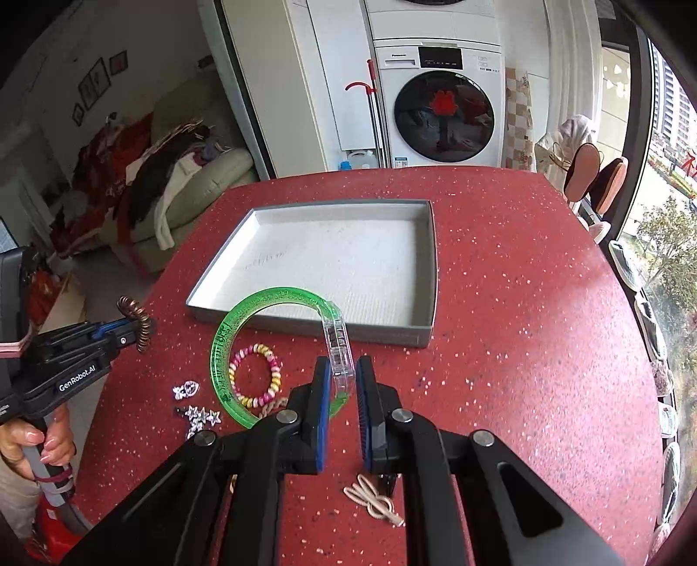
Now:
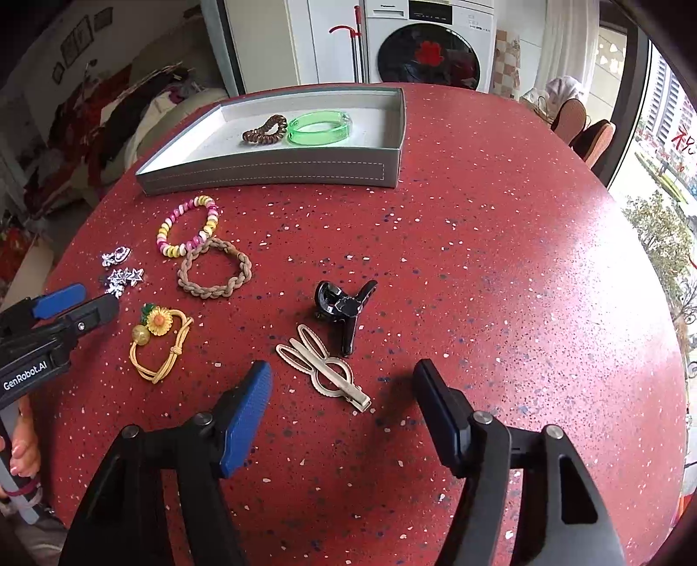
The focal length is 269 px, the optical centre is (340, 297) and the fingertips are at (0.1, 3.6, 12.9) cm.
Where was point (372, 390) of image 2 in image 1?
[403, 513]
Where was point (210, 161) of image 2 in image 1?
[261, 316]
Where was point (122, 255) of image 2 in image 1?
[192, 390]
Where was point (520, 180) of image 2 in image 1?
[535, 309]
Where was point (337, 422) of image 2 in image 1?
[383, 531]
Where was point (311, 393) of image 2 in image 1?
[367, 516]
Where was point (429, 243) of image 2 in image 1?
[451, 406]
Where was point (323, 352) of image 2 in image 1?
[374, 492]
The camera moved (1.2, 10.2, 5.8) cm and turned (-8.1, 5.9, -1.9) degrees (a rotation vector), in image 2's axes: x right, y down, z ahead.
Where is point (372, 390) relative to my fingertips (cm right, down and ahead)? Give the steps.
In image 1: (403, 513)
Lens distortion: too large to triangulate
Depth by eye ≈ 12.2 cm
Right of the camera ≈ 1.5 cm
Down from the camera ≈ 4.4 cm
From the fingertips = (right, down, depth) - fingertips = (1.5, 4.4, 12.2) - (0.1, 3.6, 12.9) = (1.4, 0.8, -0.7) cm
If I closed now, would that point be between the fingertips? yes
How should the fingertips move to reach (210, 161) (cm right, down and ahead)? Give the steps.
In image 1: (261, 316)
Lens distortion: too large to triangulate
Depth by eye ≈ 19.7 cm
Right of the camera ≈ -11.7 cm
Down from the camera ≈ -12.2 cm
From the fingertips = (right, down, depth) - fingertips = (-11.7, -12.2, 19.7) - (0.1, 3.6, 12.9) = (-11.8, -15.8, 6.8) cm
If I closed now, would that point be between the fingertips? no
